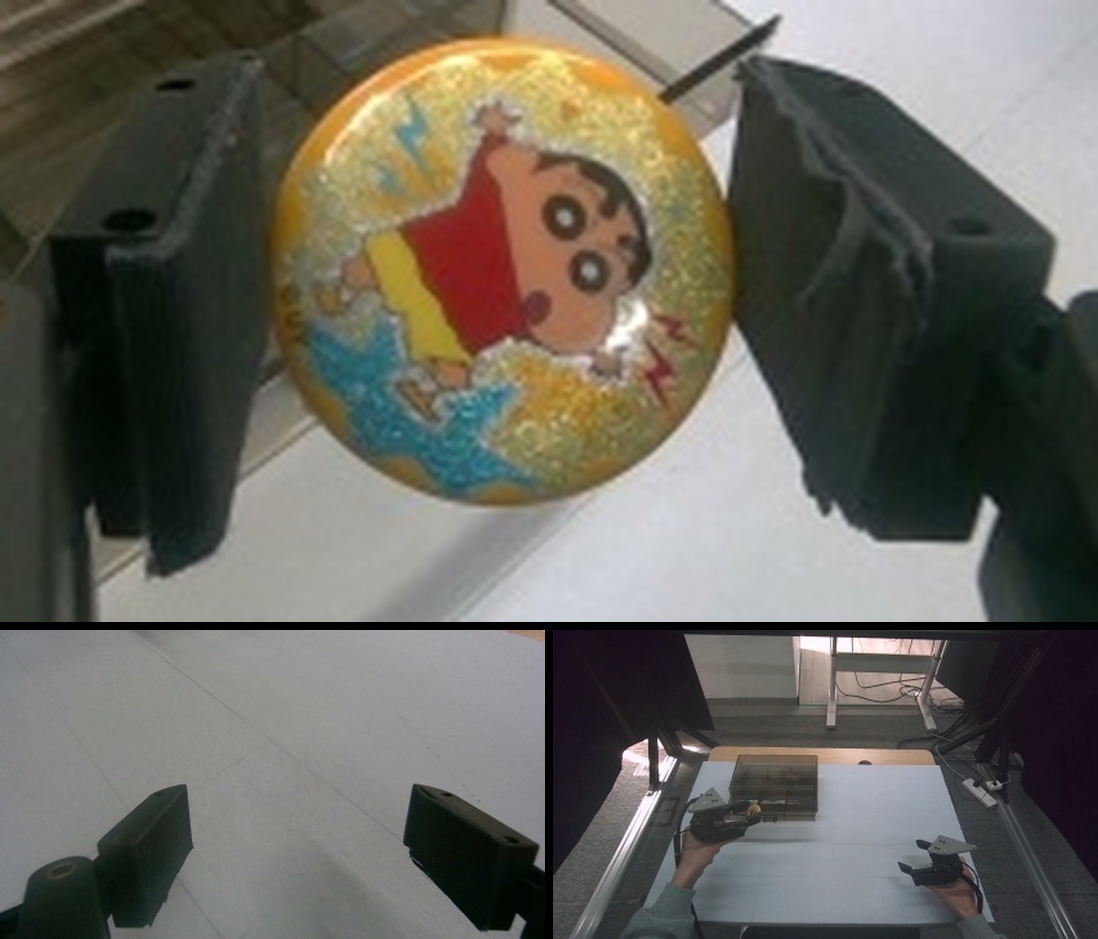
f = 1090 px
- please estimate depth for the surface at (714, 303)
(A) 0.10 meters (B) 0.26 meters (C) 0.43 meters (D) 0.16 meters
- (A)
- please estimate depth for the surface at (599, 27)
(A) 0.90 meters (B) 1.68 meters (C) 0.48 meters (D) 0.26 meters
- (D)
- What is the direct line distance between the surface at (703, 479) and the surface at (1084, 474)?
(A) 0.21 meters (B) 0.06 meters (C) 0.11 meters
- (A)
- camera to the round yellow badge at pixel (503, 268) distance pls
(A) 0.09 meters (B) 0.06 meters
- (A)
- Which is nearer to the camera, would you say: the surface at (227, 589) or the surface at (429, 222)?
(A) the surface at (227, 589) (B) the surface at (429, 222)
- (B)
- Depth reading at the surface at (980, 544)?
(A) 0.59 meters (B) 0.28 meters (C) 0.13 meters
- (B)
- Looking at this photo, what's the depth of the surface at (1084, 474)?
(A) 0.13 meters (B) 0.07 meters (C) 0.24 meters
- (B)
